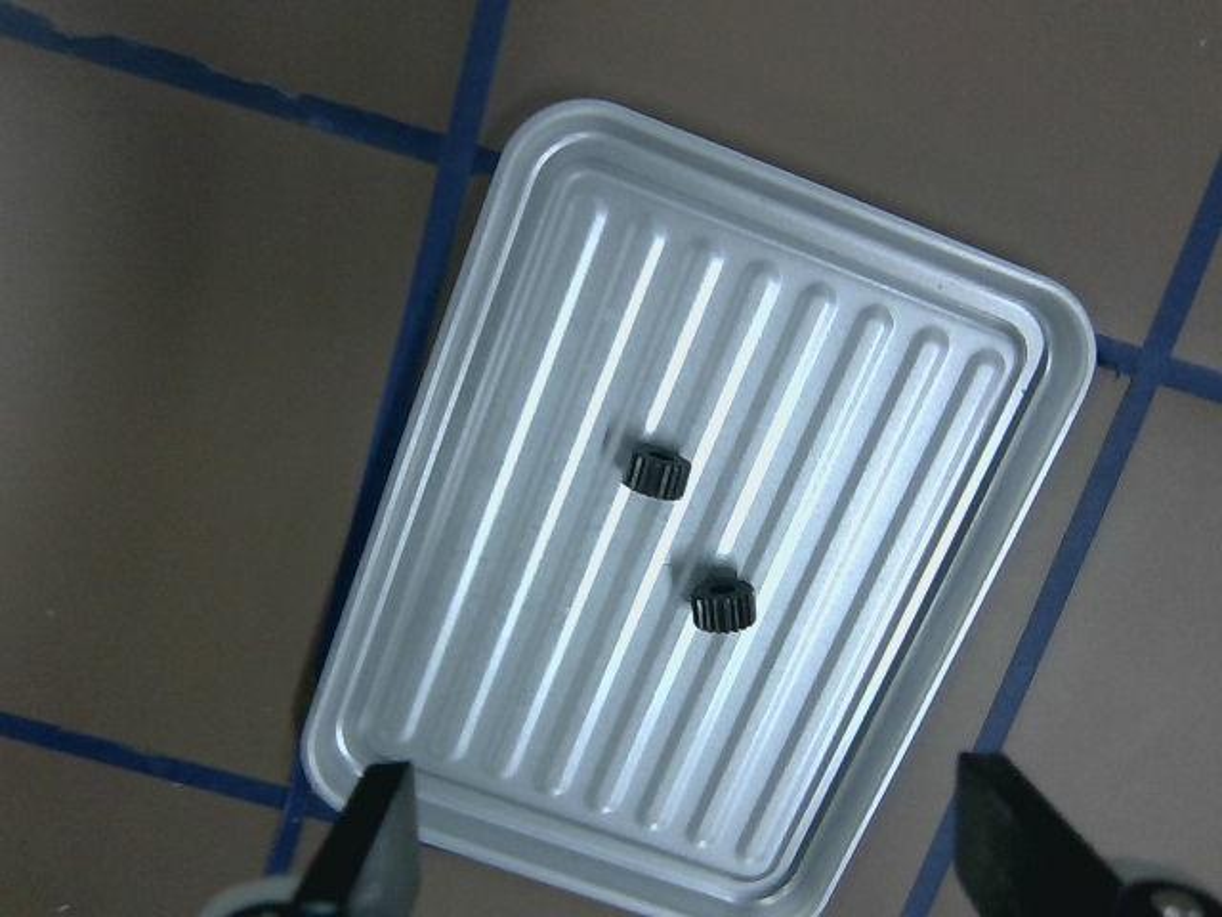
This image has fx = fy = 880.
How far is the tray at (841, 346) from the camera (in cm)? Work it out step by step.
Actual size ~ 20.2 cm
Edges: (405, 430), (962, 642)
Size in the image = sqrt((962 - 405)**2 + (642 - 430)**2) = 596 px
Depth = focal length * actual size / size in the image = 880 * 20.2 / 596 = 29.8 cm
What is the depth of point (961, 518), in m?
0.304
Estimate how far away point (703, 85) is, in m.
0.276
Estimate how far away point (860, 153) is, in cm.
28.0
